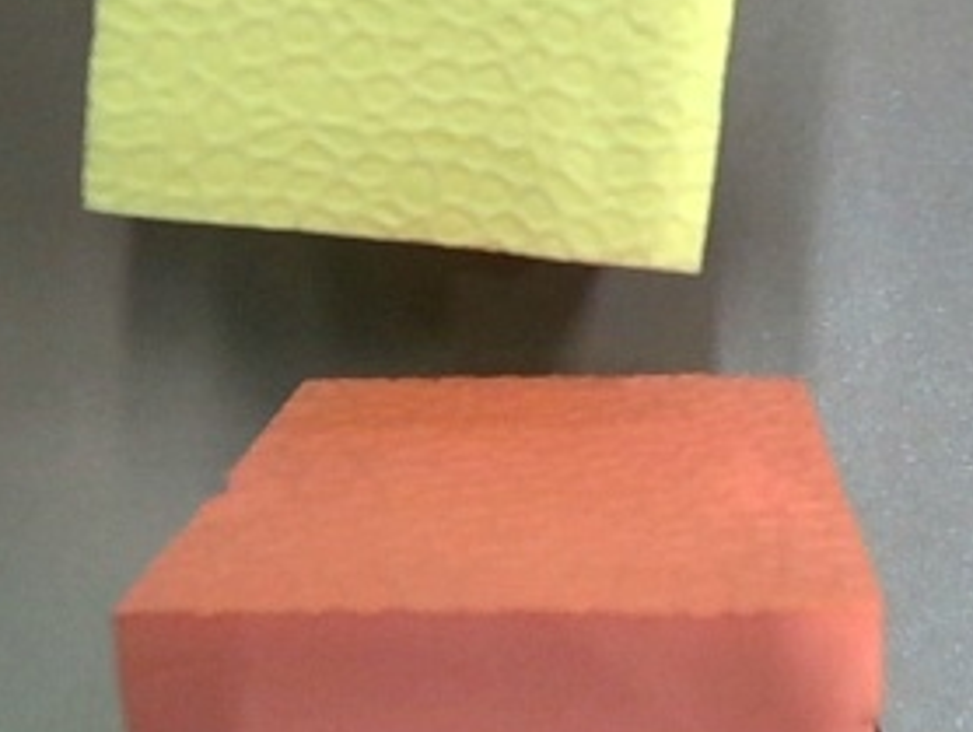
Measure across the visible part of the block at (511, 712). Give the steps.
True size: about 5.9 cm
Edge pixels: (127, 712), (876, 712)
Size in the image = 876 - 127 = 749 px
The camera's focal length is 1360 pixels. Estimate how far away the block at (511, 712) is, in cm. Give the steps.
Distance from the camera = focal length * true size / size in the image = 1360 * 5.9 / 749 = 10.7 cm
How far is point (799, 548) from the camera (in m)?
0.12
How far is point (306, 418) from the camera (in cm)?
15.6
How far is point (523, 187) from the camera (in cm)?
12.7
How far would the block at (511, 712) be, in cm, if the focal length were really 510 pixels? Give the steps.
Distance from the camera = focal length * true size / size in the image = 510 * 5.9 / 749 = 4.0 cm
